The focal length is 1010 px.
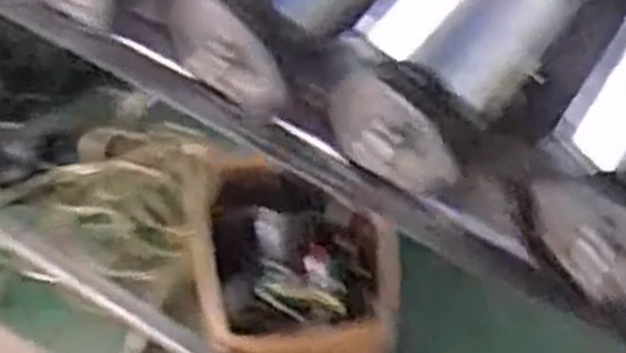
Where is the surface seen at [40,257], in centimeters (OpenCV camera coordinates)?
(-43.9, 13.1, 164.6)

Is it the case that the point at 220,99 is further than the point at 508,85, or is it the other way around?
the point at 220,99

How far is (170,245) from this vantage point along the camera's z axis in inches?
68.63

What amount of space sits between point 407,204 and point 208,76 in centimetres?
19.3

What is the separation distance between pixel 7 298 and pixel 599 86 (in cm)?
118.5

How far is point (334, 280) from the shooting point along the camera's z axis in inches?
60.46

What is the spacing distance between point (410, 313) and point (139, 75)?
684 mm

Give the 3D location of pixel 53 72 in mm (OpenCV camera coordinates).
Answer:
(-456, -181, 1812)

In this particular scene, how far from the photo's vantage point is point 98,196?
1.758m

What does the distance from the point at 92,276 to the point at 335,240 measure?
0.389 m

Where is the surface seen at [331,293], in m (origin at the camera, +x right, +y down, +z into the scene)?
(0.028, 0.174, 1.498)

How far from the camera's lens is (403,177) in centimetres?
80.4

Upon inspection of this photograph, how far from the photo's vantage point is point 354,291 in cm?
150.5

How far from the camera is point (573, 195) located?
698 millimetres

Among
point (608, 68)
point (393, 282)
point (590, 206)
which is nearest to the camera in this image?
point (590, 206)

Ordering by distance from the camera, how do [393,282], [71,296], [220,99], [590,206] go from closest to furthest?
[590,206] < [220,99] < [393,282] < [71,296]

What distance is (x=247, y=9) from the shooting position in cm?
78.6

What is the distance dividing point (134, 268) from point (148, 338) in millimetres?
157

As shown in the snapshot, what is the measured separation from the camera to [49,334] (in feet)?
5.355

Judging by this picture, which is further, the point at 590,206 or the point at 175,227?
the point at 175,227

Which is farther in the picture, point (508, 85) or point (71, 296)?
point (71, 296)

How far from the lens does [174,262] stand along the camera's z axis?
168.6 centimetres

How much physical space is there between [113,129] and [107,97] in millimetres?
58
